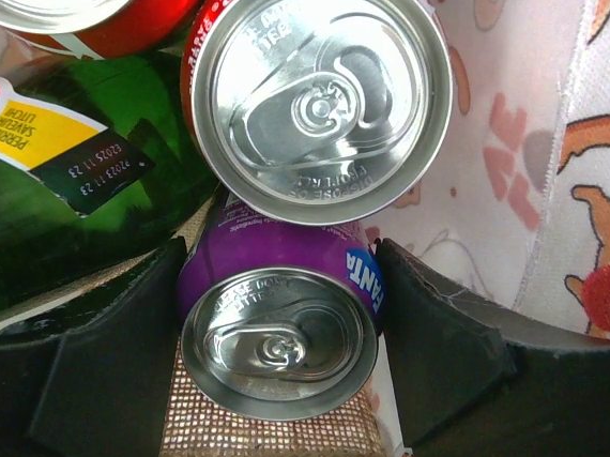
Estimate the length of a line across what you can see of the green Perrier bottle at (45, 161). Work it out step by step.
True size: about 5.5 cm
Endpoints: (9, 74), (93, 272)
Size in the image = sqrt((93 - 9)^2 + (272 - 74)^2) = 215 px
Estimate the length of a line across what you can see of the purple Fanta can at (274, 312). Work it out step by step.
True size: about 5.7 cm
Endpoints: (176, 289), (376, 337)
Size in the image = sqrt((376 - 176)^2 + (337 - 289)^2) = 206 px
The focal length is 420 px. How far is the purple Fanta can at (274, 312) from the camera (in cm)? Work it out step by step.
Distance = focal length * true size / size in the image = 420 * 5.7 / 206 = 11.6 cm
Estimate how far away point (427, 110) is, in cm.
9.0
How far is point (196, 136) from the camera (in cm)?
9.5
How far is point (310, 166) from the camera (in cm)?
9.6
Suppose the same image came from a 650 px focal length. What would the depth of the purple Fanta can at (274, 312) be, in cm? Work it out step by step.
Distance = focal length * true size / size in the image = 650 * 5.7 / 206 = 18.0 cm
